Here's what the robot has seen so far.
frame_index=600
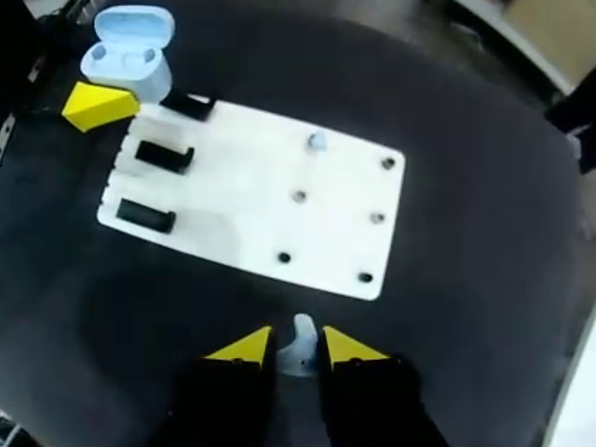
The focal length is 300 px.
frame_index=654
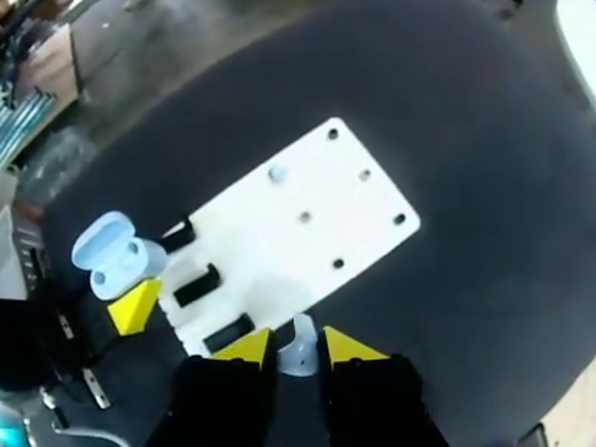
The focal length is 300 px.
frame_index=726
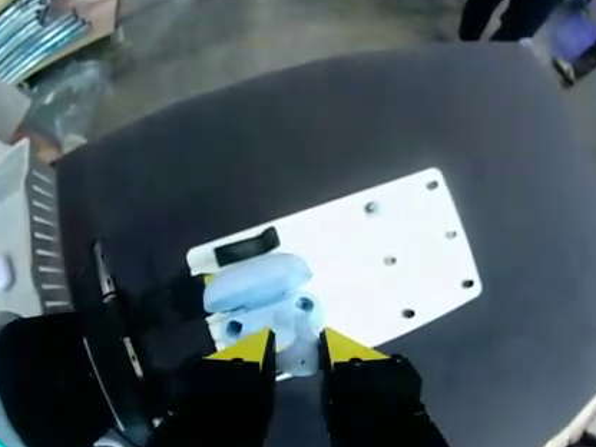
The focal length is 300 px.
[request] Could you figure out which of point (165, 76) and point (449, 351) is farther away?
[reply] point (165, 76)
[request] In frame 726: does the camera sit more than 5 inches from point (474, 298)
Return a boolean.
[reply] true
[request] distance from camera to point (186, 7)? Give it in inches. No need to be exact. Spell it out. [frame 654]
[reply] fifty-two inches
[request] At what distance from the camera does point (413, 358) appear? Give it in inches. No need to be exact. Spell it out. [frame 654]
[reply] eleven inches
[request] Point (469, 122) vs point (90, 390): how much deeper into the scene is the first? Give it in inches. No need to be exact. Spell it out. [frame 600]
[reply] four inches
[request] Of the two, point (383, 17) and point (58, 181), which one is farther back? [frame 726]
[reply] point (383, 17)
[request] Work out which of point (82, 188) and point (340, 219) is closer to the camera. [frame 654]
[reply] point (340, 219)
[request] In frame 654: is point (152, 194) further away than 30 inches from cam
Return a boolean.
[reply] false
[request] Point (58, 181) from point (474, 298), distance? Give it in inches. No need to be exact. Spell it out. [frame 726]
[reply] twenty-two inches
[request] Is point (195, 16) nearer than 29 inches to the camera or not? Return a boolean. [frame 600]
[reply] true
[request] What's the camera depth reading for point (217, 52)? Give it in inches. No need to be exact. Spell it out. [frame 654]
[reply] forty-eight inches
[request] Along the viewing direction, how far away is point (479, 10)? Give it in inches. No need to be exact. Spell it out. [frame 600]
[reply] forty inches
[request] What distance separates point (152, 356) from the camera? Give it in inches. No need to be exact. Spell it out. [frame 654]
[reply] twelve inches
